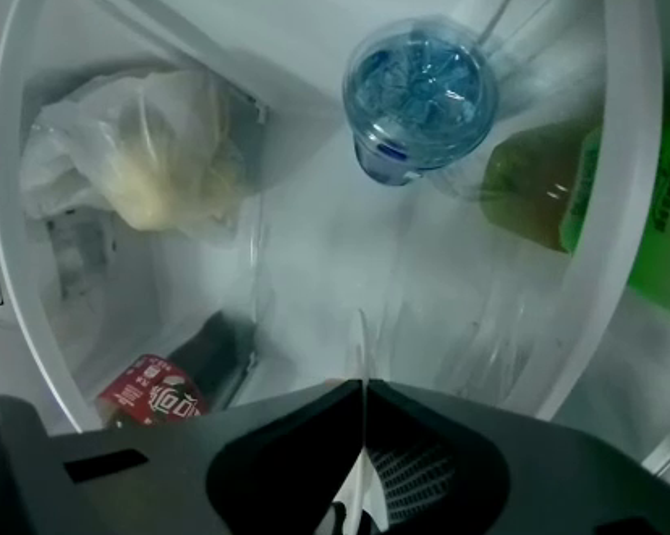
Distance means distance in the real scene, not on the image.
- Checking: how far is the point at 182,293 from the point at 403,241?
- Around 366 mm.
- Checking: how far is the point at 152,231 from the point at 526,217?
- Around 468 mm.
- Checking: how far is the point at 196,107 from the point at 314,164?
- Around 165 mm.
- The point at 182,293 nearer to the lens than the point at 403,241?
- No.
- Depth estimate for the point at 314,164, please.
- Around 305 mm.
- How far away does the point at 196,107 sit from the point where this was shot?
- Around 163 mm.
